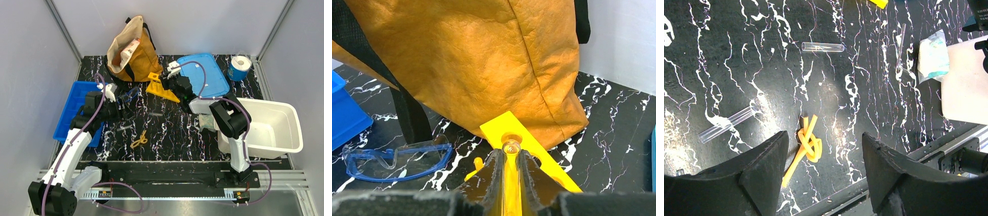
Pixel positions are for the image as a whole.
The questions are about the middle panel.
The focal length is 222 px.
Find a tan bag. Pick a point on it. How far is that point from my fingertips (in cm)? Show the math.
Where the fingertips would meet: at (512, 156), depth ≈ 14.9 cm
Tan bag: at (473, 58), depth ≈ 23.6 cm
Ahead = object depth - fingertip depth = 23.6 - 14.9 = 8.7 cm
Right of the fingertips ≈ -4.3 cm
Down from the fingertips ≈ -9.4 cm
Straight-line distance = √(ahead² + right² + down²) = √(8.7² + (-4.3)² + (-9.4)²) = 13.5 cm
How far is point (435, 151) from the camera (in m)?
0.325
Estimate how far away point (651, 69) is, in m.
0.351
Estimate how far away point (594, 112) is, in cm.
35.9
